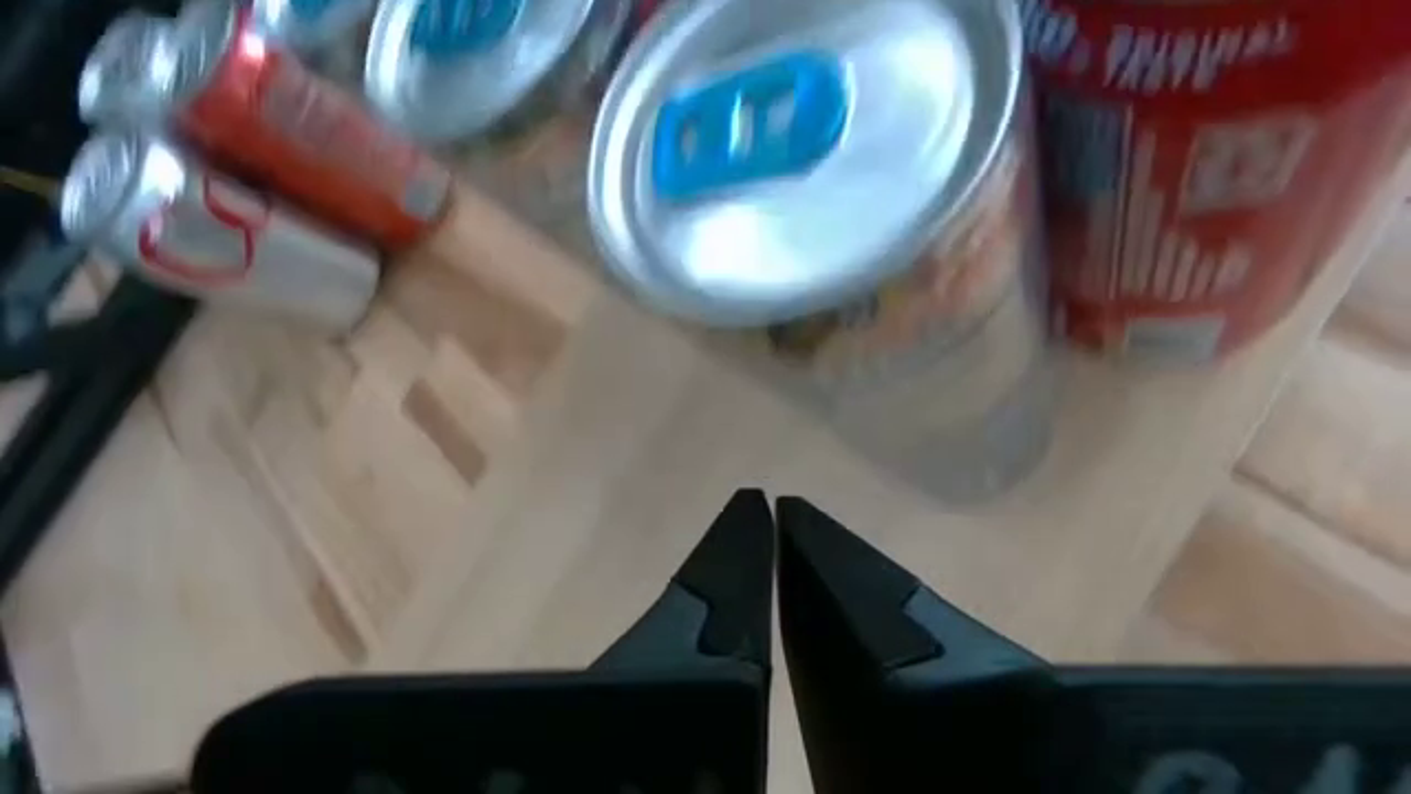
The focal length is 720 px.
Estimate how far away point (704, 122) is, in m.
0.089
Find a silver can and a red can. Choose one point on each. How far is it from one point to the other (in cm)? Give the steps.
Silver can: at (164, 212), depth ≈ 30.0 cm
Red can: at (1226, 102), depth ≈ 8.5 cm
Offset in the image plane ≈ 30.0 cm
Depth offset = 30.0 - 8.5 = 21.5 cm
Straight-line distance = sqrt(offset in the image plane^2 + depth offset^2) = sqrt(30.0^2 + 21.5^2) = 36.9 cm
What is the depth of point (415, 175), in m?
0.354
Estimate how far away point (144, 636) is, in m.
0.408
